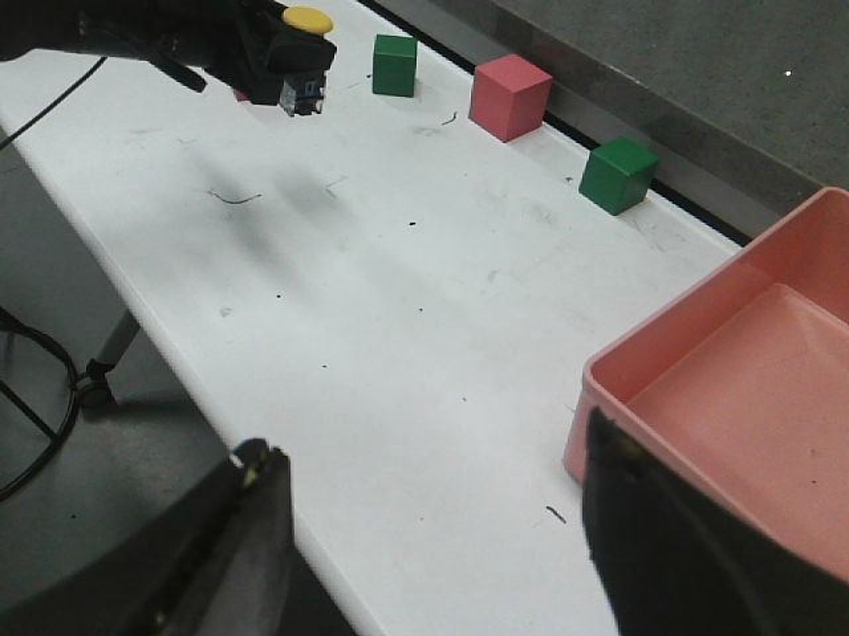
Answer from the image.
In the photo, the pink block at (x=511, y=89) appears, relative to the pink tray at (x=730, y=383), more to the left.
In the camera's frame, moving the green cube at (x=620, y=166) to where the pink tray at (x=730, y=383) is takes 2.0 inches to the right, 7.4 inches down and 4.3 inches back.
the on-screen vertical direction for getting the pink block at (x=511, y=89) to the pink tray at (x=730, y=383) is down
